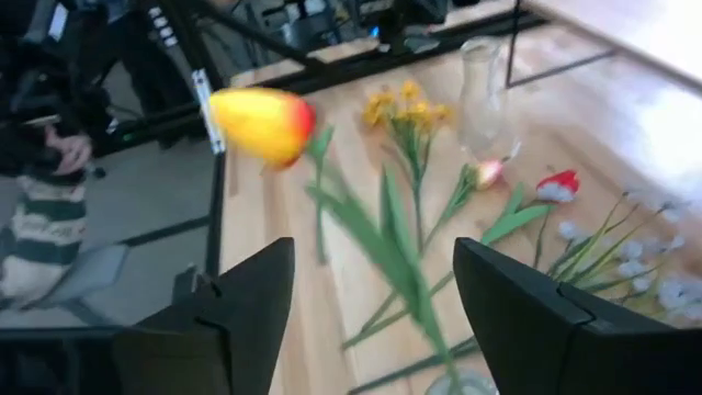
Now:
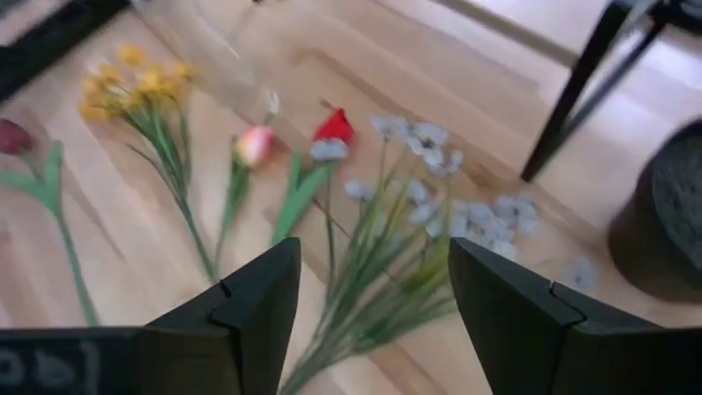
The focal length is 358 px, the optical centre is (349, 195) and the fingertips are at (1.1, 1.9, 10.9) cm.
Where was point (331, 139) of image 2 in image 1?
[561, 186]
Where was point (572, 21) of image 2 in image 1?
out of view
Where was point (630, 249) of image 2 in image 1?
out of view
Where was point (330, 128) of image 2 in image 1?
[562, 179]
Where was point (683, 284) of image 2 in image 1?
out of view
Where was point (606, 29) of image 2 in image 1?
out of view
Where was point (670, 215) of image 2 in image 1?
out of view
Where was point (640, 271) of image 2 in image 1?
out of view
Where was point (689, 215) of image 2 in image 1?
out of view
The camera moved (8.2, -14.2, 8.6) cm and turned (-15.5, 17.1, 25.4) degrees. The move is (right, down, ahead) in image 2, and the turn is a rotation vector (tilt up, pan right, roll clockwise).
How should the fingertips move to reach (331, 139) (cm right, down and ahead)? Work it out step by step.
Same point in image 1: (561, 186)
Lens distortion: small
Without the rotation = (561, 186) rotated by (15.5, -17.1, -25.4) degrees = (404, 30)
Parallax in y = 30 − 139 = -109 px
Pixels from centre = 30 − 195 = -165 px
Depth = (focal length × move down − pixels from centre × move ahead) ÷ parallax = (358 × (-14.2) − (-165) × 8.6) ÷ (-109) = (-5083.6 − (-1419)) ÷ (-109) = -3664.6 ÷ (-109) = 33.6 cm
Right of the camera = (x − centre x) × depth ÷ focal length = (331 − 349) × 33.6 ÷ 358 = -1.7 cm
Down from the camera = (y − centre y) × depth ÷ focal length = (139 − 195) × 33.6 ÷ 358 = -5.3 cm
Offset = (right, down, depth) − fingertips = (-1.7, -5.3, 33.6) − (1.1, 1.9, 10.9) = (-2.8, -7.2, 22.7) cm
Between the fingers? no
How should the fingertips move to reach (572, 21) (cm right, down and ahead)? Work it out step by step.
Same point in image 1: out of view, so can't triangulate
Estimated depth ≈ 19.3 cm
Right of the camera ≈ 12.2 cm
Down from the camera ≈ -9.5 cm
Offset = (right, down, depth) − fingertips = (12.2, -9.5, 19.3) − (1.1, 1.9, 10.9) = (11.1, -11.4, 8.4) cm
Between the fingers? no
